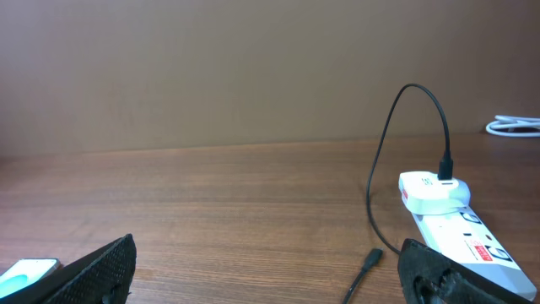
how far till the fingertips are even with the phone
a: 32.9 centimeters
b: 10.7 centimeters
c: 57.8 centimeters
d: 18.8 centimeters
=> d
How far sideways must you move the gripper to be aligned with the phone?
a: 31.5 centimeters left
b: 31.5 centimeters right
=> a
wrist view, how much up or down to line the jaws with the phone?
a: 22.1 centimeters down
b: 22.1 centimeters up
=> a
